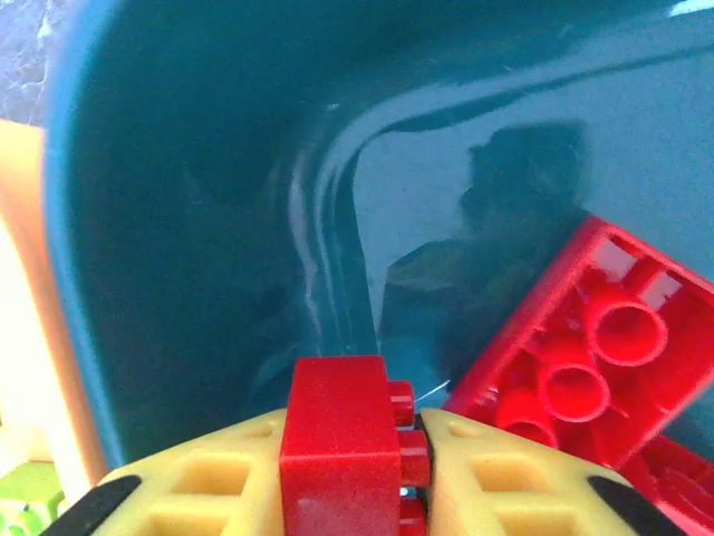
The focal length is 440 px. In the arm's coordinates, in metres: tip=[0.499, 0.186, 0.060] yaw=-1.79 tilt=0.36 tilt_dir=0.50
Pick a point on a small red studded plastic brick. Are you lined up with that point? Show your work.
Small red studded plastic brick: pixel (338, 430)
Where the gripper would land: (363, 428)
Offset right in the picture ≈ 0.001 m
Offset up in the picture ≈ 0.011 m
Picture right, in the arm's axes = (cos(yaw), sin(yaw)) = (cos(-1.79), sin(-1.79)) = (-0.217, -0.976)
Picture up, in the arm's axes = (-sin(yaw), cos(yaw)) = (0.976, -0.217)
Move = offset right × picture right + offset up × picture up = 0.001 × (-0.217, -0.976) + 0.011 × (0.976, -0.217) = (0.011, -0.003) m
New position = tip + move = (0.499, 0.186) + (0.011, -0.003) = (0.510, 0.183) m
Length of the move = √(0.011² + (-0.003)²) = 0.011 m
Lined up (within 0.02 m)? 0.011 < 0.02, so yes
